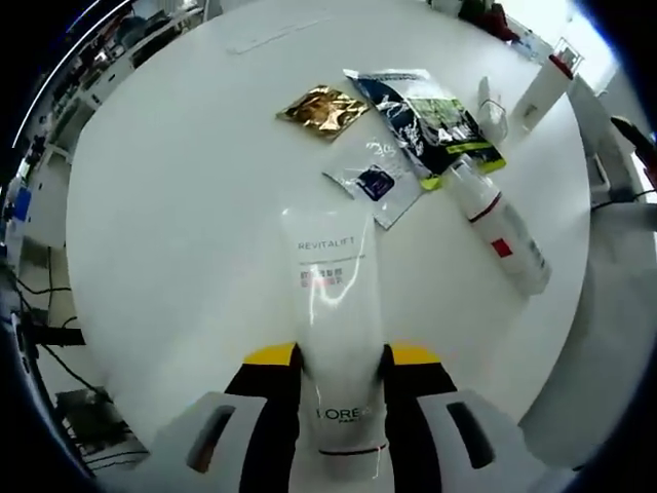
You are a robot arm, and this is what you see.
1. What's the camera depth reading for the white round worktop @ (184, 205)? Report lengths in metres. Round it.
Roughly 0.15m.
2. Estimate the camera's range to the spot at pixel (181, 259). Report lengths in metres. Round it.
Roughly 0.14m.
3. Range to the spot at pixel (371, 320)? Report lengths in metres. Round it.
Roughly 0.12m.
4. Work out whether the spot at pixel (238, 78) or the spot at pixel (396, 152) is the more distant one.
The spot at pixel (238, 78).
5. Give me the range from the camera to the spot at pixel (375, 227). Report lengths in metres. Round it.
Roughly 0.14m.
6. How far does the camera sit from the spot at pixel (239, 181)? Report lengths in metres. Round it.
Roughly 0.15m.
